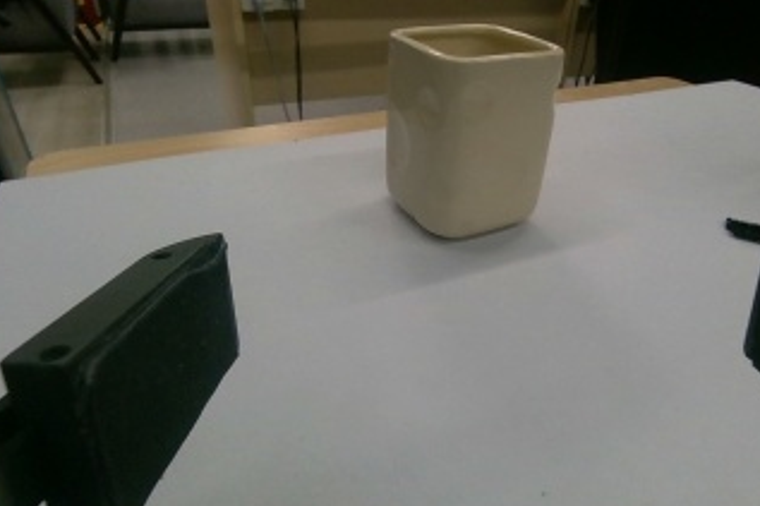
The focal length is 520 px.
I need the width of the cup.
96 millimetres
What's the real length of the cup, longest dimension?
135 millimetres
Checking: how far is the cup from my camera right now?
269 millimetres
